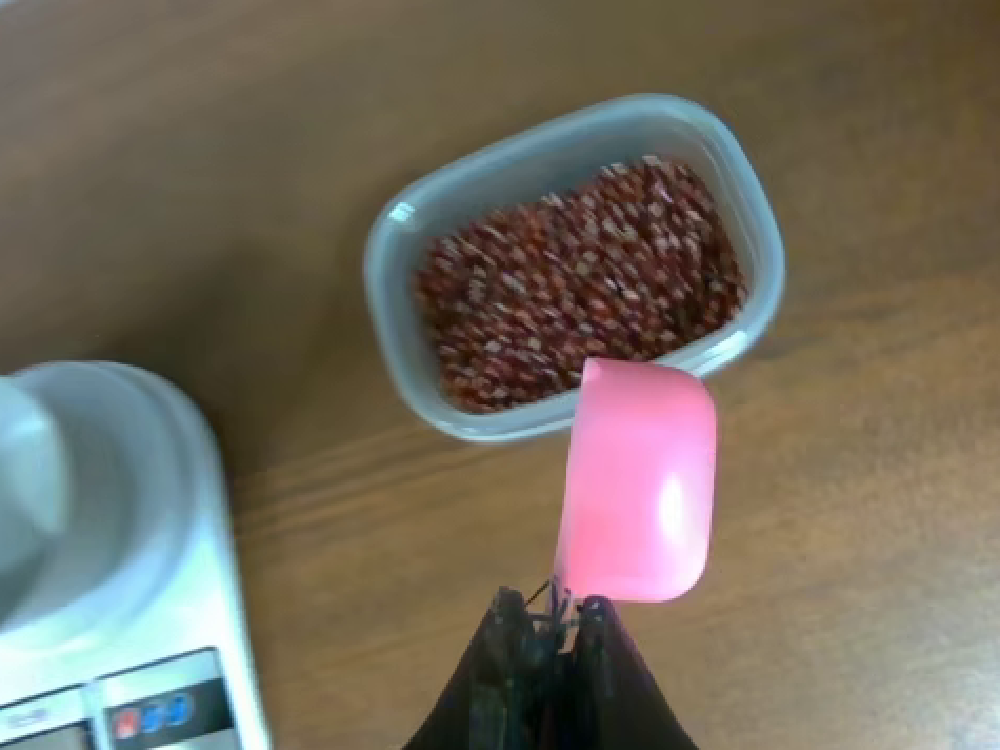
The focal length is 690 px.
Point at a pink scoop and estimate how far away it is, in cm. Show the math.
Position in the image: (634, 540)
Edge pixels: (568, 474), (712, 493)
Size in pixels = √((712 − 568)² + (493 − 474)²) = 145 px
Physical size ≈ 2.4 cm
Depth = focal length × physical size ÷ size in pixels = 690 × 2.4 ÷ 145 = 11.4 cm
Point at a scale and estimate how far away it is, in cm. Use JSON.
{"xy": [118, 677], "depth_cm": 32.7}
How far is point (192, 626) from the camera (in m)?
0.324
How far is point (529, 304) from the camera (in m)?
0.298
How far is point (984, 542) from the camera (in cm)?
28.9
